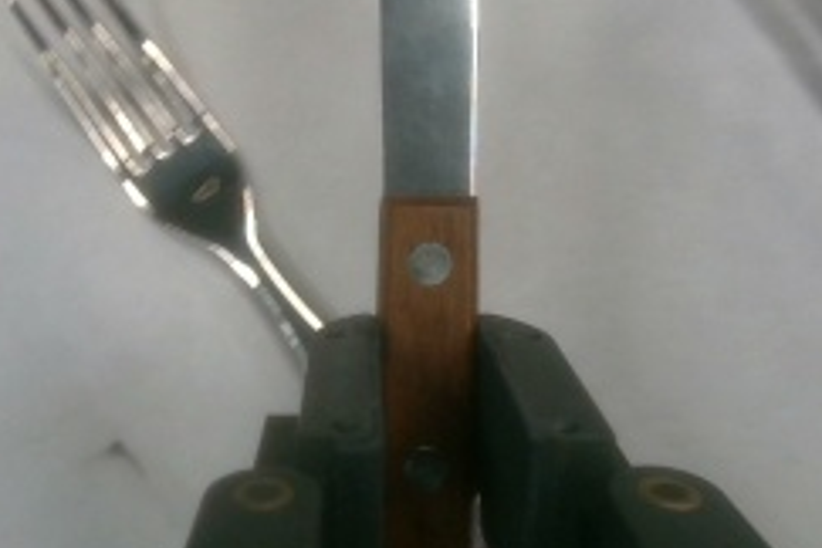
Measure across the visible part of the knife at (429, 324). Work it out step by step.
Real size ≈ 1.1 cm
Edge pixels: (385, 324), (476, 324)
Size in pixels = 476 − 385 = 91 px
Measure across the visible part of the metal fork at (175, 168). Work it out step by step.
Real size ≈ 2.5 cm
Edge pixels: (132, 201), (224, 132)
Size in pixels = √((224 − 132)² + (201 − 132)²) = 115 px
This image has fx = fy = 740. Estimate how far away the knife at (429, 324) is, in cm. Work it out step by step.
Distance = focal length × real size ÷ size in pixels = 740 × 1.1 ÷ 91 = 8.9 cm
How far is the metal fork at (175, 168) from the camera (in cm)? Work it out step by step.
Distance = focal length × real size ÷ size in pixels = 740 × 2.5 ÷ 115 = 16.1 cm
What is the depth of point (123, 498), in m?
0.152
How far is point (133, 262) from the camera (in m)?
0.160
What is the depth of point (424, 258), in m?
0.084
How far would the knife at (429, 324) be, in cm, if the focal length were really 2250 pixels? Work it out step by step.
Distance = focal length × real size ÷ size in pixels = 2250 × 1.1 ÷ 91 = 27.2 cm
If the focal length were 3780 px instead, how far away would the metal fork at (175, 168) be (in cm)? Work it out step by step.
Distance = focal length × real size ÷ size in pixels = 3780 × 2.5 ÷ 115 = 82.2 cm
